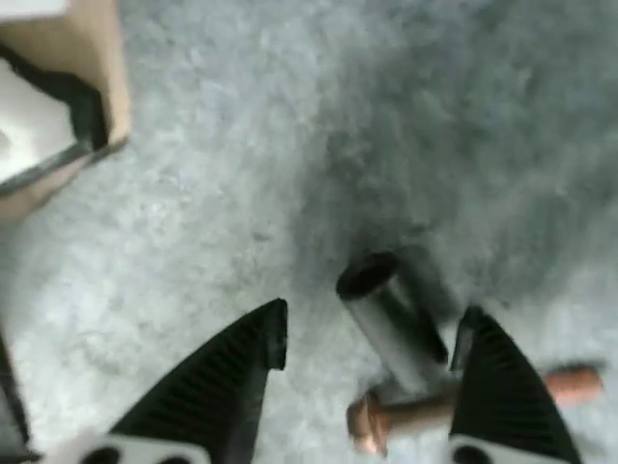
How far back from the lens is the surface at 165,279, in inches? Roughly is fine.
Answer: 5 in.
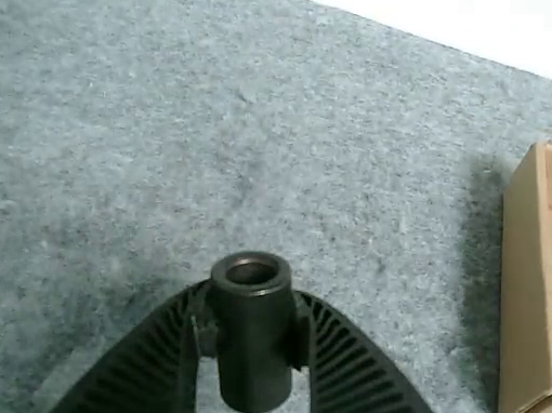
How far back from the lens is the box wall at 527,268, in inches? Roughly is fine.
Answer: 9 in.
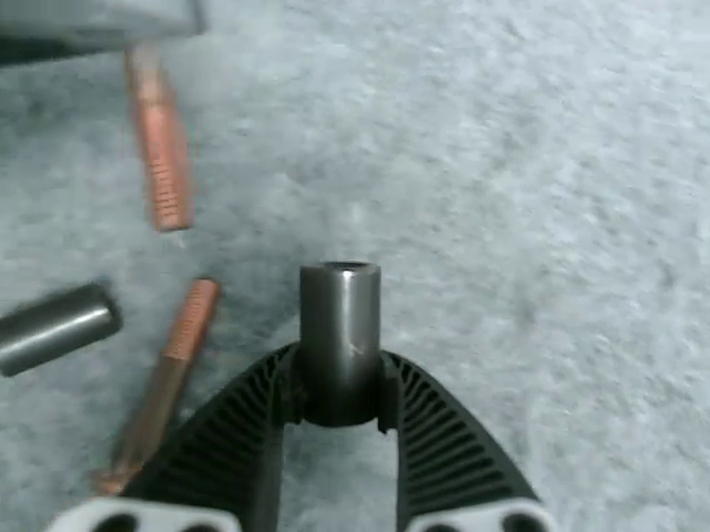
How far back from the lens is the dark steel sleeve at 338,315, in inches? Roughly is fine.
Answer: 4 in.
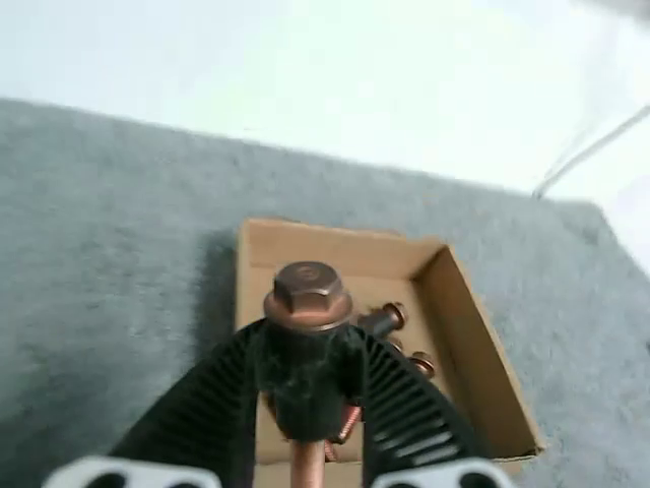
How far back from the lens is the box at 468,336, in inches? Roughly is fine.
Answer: 12 in.
